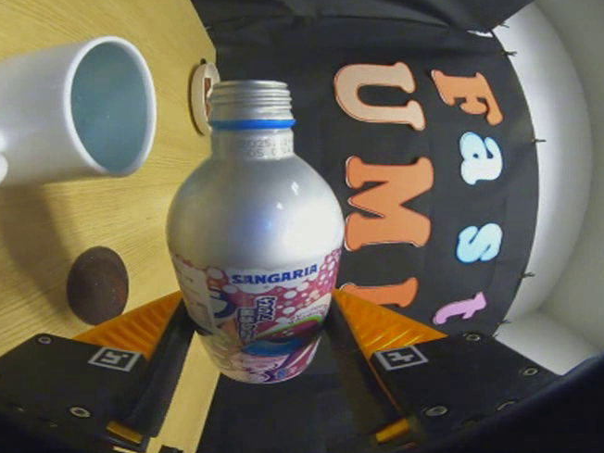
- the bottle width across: 5.3cm
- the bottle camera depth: 8.6cm
